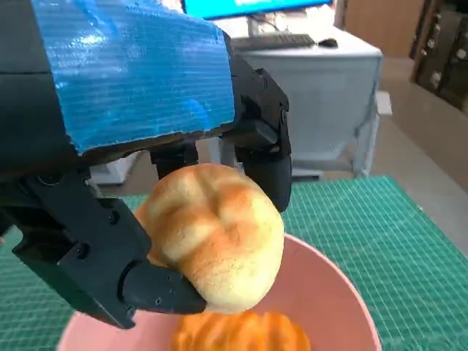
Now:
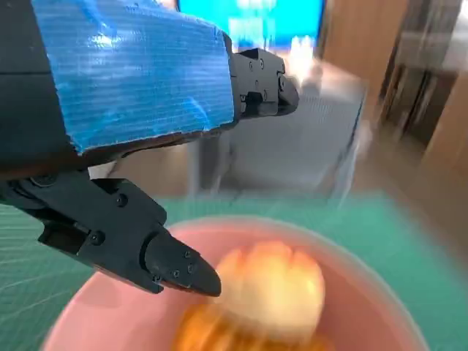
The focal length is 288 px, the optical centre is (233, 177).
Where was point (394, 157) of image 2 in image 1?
[423, 122]
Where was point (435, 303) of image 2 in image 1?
[426, 288]
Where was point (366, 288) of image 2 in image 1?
[339, 285]
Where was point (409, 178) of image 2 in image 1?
[439, 143]
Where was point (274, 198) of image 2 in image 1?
hidden
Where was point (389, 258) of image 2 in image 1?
[386, 244]
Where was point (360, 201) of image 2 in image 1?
[364, 184]
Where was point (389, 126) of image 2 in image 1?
[419, 88]
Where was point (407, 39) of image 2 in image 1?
out of view
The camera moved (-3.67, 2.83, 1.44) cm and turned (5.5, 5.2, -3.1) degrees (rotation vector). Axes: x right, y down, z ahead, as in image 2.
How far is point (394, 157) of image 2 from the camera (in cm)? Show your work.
Match in image 1: (423, 122)
Lens distortion: small
Corrected for the turn = (423, 122) rotated by (-5.5, -5.2, 3.1) degrees = (387, 161)
Disparity in x = 387 − 394 = -7 px, too small to triangulate
Depth by eye ≈ 225.1 cm
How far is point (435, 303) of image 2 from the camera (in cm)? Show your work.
Match in image 1: (426, 288)
Lens distortion: small
Corrected for the turn = (426, 288) rotated by (-5.5, -5.2, 3.1) degrees = (391, 324)
Disparity in x = 391 − 435 = -44 px
Pixels from centre = 391 − 233 = 158 px
Depth = (focal length × move right − pixels from centre × move ahead) / disparity = (288 × (-3.67) − 158 × 1.44) / (-44) = (-1056.96 − 227.52) / (-44) = -1284.48 / (-44) = 29.2 cm
